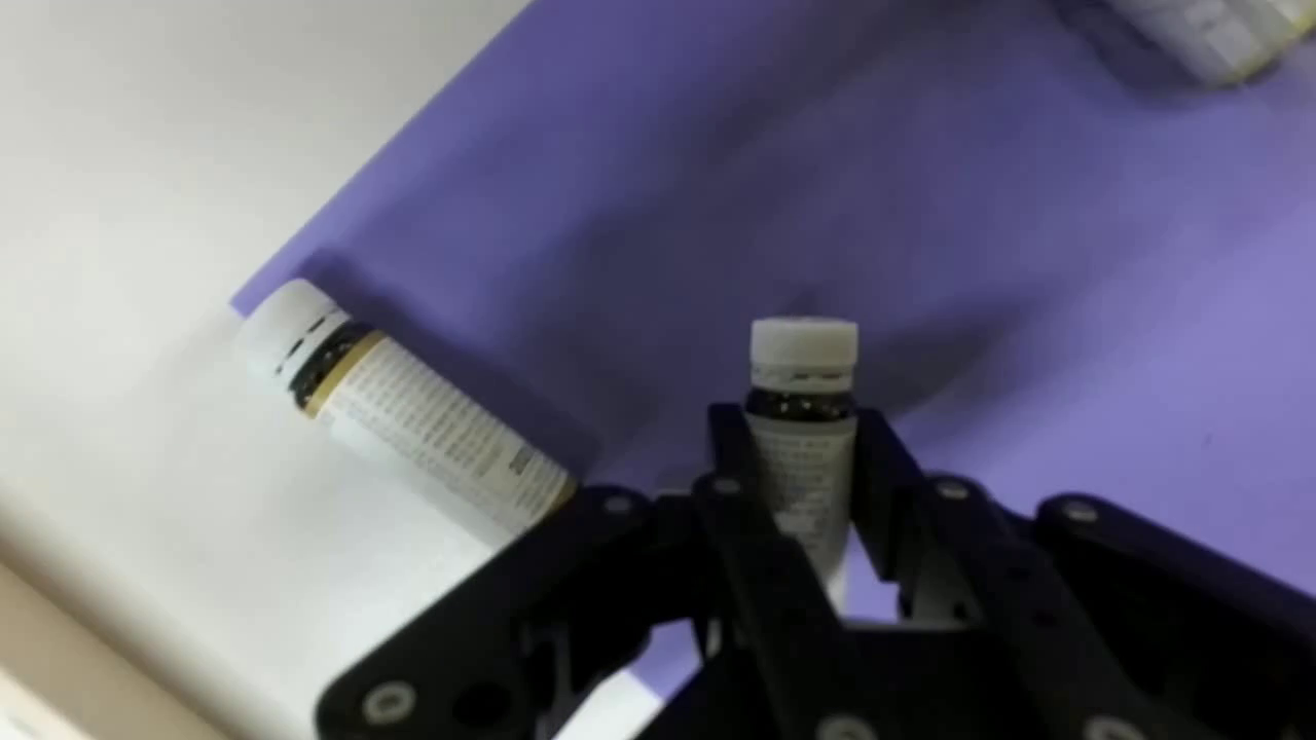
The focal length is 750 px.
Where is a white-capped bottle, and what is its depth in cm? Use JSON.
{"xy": [395, 412], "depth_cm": 15.3}
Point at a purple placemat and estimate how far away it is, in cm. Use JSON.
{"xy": [692, 165], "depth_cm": 17.4}
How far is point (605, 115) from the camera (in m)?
0.17
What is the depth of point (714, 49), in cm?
17.0
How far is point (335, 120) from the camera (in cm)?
16.8
